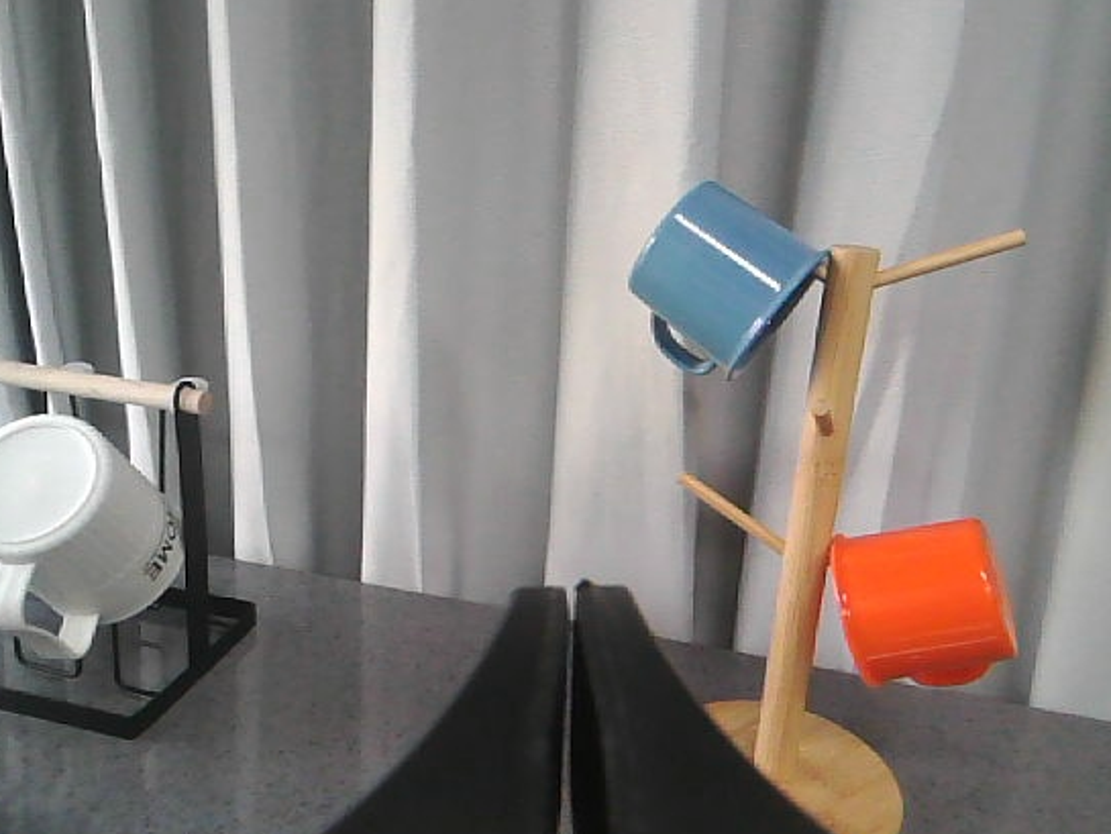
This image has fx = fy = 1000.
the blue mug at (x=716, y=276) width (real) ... 71 millimeters
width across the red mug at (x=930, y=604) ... 72 millimeters
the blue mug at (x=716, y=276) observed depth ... 445 millimeters
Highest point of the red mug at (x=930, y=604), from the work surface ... 162 millimeters
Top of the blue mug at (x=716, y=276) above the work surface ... 301 millimeters
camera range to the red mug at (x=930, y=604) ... 457 millimeters
